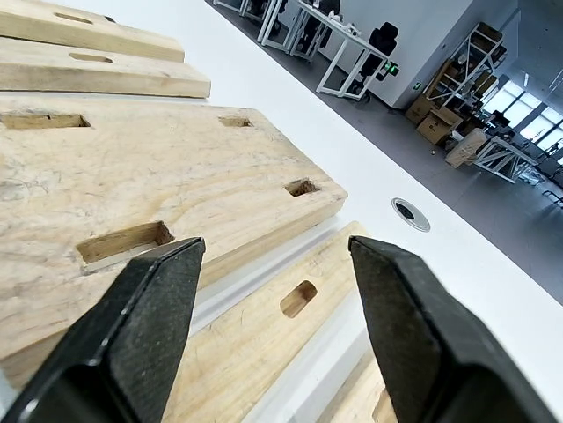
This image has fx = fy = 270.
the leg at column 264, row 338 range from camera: 122 millimetres.
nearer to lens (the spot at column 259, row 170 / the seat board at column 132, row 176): The seat board at column 132, row 176.
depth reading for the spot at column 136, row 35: 274 millimetres.
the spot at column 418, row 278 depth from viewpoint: 66 millimetres.
